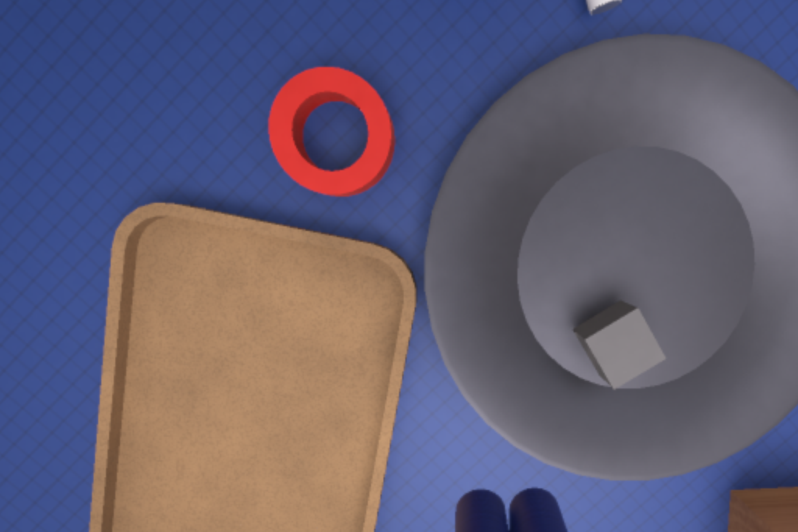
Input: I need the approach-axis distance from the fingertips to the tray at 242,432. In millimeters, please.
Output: Approx. 138 mm
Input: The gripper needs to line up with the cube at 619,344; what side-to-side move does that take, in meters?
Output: 0.058 m to the right
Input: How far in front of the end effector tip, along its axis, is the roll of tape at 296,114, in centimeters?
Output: Approx. 12.6 cm
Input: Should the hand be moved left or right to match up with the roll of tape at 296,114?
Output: Left
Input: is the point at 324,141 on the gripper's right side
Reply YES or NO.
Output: NO
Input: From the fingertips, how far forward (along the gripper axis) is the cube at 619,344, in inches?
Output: Approx. 4.5 in
